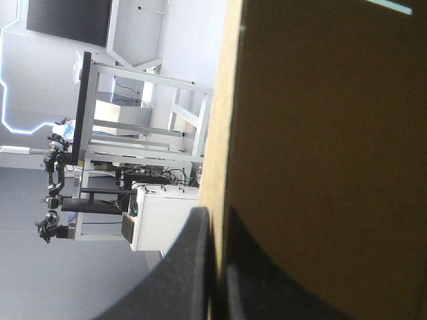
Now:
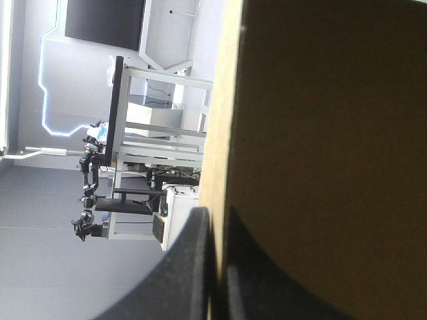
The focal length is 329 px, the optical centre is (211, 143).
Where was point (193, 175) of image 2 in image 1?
[164, 174]
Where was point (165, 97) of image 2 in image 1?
[133, 94]
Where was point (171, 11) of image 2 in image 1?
[139, 7]
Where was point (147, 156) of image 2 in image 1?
[115, 155]
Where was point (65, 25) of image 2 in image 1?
[26, 17]
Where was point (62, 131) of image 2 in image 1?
[24, 129]
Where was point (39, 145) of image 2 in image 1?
[0, 143]
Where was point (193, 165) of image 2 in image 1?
[163, 163]
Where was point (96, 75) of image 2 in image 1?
[60, 71]
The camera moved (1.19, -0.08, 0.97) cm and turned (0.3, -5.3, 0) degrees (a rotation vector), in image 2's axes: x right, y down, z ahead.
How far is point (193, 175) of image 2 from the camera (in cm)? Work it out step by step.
In image 1: (164, 174)
Lens distortion: small
Corrected for the turn = (164, 174) rotated by (-0.3, 5.3, 0) degrees = (195, 175)
Disparity in x = 195 − 193 = 2 px, too small to triangulate
Depth by eye ≈ 297.6 cm
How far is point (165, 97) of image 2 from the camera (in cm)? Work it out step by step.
In image 1: (133, 94)
Lens distortion: small
Corrected for the turn = (133, 94) rotated by (-0.3, 5.3, 0) degrees = (165, 97)
Disparity in x = 165 − 165 = 0 px, too small to triangulate
Depth by eye ≈ 568.1 cm
